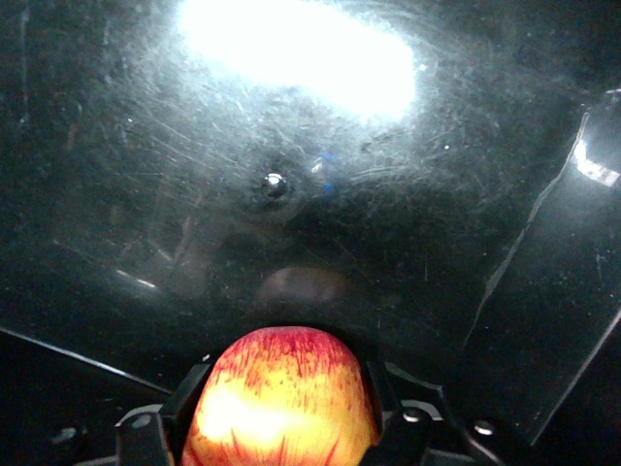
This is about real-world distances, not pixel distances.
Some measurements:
Measure the straight-line distance from the spot at (114, 277) to the spot at (212, 148). Tell me briefly.
It's about 2.9 in.

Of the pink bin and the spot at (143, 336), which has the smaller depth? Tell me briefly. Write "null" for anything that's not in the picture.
null

Tell me the distance between the camera and the apple. Tell me briefly. Write "null" for anything that's not in the picture.
4.2 in or so.

